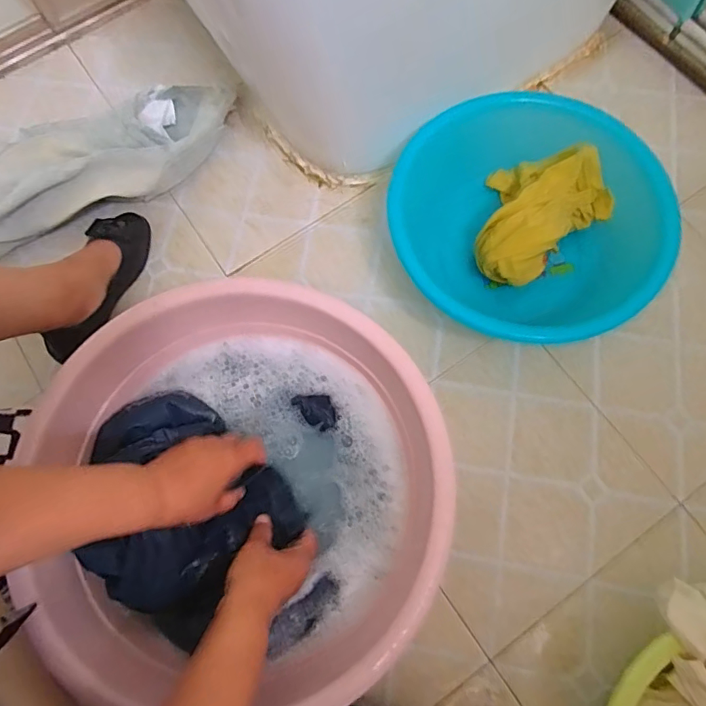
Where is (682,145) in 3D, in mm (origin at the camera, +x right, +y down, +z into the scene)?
(522, -328, 790)

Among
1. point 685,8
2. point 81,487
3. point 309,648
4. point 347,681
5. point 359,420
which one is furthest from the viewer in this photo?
point 685,8

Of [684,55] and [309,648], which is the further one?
[684,55]

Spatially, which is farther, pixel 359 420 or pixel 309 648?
pixel 359 420

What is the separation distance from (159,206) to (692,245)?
2.628 ft

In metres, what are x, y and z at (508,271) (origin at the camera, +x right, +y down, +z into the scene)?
(0.203, -0.106, 0.651)

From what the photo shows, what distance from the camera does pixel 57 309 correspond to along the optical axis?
1.971 ft

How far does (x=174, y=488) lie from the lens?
42.5cm

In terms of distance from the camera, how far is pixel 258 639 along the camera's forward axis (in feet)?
1.28

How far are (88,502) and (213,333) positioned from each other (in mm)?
258

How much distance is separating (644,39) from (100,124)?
88.8cm

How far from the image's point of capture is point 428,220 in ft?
2.30

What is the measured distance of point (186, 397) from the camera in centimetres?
56.8

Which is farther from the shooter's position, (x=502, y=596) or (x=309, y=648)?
(x=502, y=596)

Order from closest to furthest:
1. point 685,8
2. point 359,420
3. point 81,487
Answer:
point 81,487 → point 359,420 → point 685,8

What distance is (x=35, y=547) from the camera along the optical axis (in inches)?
13.56

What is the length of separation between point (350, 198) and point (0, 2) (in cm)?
78.3

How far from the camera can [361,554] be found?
516mm

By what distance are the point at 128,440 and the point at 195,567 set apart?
0.15m

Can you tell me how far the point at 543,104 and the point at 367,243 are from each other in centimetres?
30.2

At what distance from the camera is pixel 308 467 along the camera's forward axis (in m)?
0.55

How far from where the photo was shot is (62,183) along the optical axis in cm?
68.5

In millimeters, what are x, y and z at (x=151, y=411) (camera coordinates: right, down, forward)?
(-217, 62, 535)
